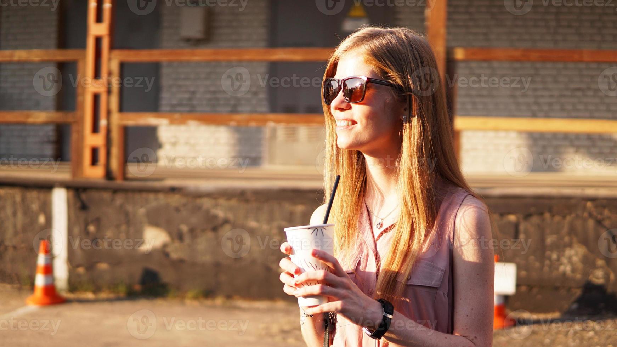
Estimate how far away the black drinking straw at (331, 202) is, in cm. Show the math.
Edges: (338, 174), (324, 224)
Actual size ≈ 15.6 cm
Apparent size = sqrt((338 - 324)^2 + (224 - 174)^2) = 52 px
Focal length ≈ 1150 px
Depth = focal length * actual size / apparent size = 1150 * 15.6 / 52 = 345.0 cm
